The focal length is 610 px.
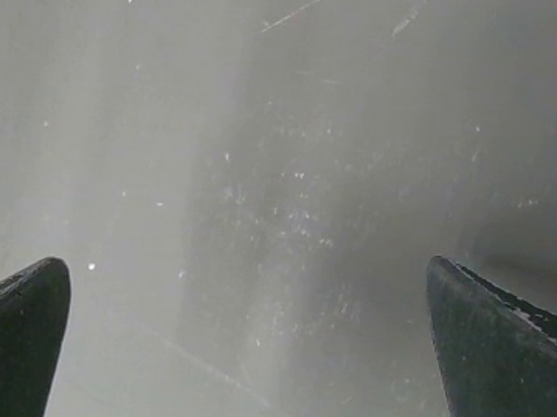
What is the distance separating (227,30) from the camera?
20.0 centimetres

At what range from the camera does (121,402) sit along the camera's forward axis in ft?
0.757

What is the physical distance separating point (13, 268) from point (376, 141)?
183 millimetres

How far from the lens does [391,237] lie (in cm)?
16.8

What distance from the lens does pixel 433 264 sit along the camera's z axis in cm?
14.9

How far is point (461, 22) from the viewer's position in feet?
0.513

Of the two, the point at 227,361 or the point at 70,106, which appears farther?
the point at 70,106

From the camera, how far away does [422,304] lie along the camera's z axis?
0.164m

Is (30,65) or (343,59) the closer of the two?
(343,59)

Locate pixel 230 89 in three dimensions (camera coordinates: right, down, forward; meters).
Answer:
(-0.016, -0.039, 0.199)

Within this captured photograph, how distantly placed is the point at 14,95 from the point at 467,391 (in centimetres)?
23.1

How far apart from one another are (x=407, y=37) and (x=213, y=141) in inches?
2.88

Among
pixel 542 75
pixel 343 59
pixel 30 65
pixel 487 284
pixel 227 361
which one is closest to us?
pixel 487 284

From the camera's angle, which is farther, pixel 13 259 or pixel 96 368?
pixel 13 259

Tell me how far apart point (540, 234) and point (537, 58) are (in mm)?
43

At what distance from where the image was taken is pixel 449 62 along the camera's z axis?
158 millimetres

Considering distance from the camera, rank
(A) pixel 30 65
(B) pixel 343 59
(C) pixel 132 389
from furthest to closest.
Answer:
(A) pixel 30 65, (C) pixel 132 389, (B) pixel 343 59

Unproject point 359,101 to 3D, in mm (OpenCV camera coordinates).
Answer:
(23, -31, 173)

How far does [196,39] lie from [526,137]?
114mm

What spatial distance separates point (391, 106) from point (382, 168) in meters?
0.017

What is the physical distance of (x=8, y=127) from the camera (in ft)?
0.889

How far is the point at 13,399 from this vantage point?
114 mm

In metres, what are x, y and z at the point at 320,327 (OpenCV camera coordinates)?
(0.012, 0.035, 0.182)
